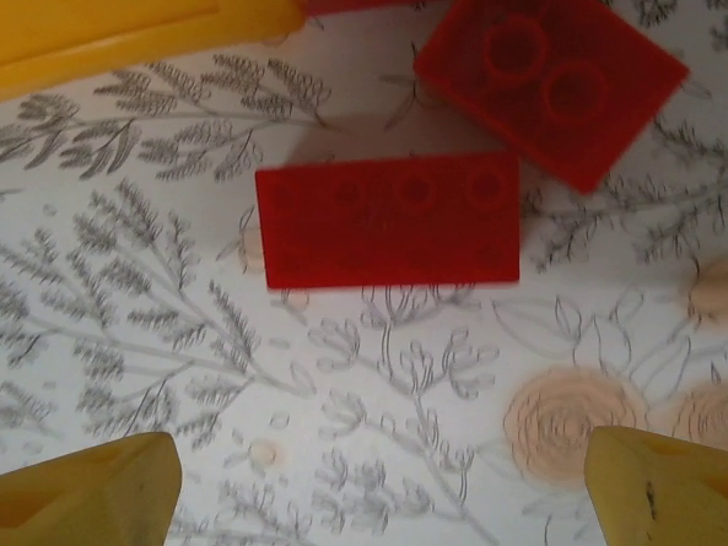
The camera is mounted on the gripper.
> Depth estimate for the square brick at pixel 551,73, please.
9.9 cm.
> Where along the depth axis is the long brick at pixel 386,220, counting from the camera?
11.4 cm.
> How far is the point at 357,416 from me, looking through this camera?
14.9 cm.
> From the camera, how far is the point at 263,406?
15.4 cm.
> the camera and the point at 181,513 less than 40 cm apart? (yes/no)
Yes.
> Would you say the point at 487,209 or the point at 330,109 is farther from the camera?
The point at 330,109.
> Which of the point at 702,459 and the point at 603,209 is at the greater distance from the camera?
The point at 603,209.
